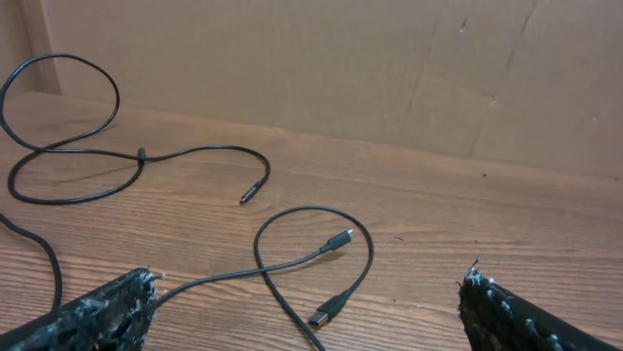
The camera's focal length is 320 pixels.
How far to go forward till I'm level with the small plug located at x=327, y=311? -> about 12.7 cm
Work out how much the end effector should move sideways and vertically to point at the small plug located at x=327, y=311. -> 1.4 cm right; 15.7 cm down
